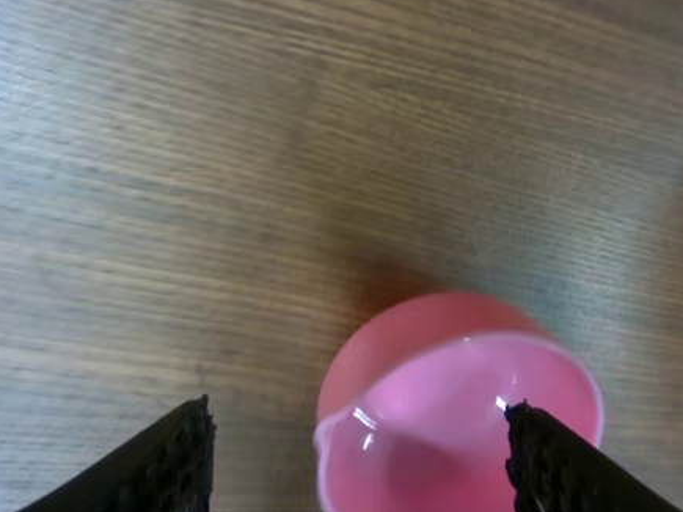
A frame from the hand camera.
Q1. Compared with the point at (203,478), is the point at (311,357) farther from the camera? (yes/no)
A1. yes

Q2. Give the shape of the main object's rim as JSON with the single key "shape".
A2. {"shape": "rounded"}

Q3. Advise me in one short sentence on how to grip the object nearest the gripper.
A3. Pinch its thin wall gently at the rim and keep it level in case anything is inside.

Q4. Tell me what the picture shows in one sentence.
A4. A glossy pink, hollow, cup-like object sits on a brown wood-grain surface, with two black gripper fingers reaching in from the bottom of the view.

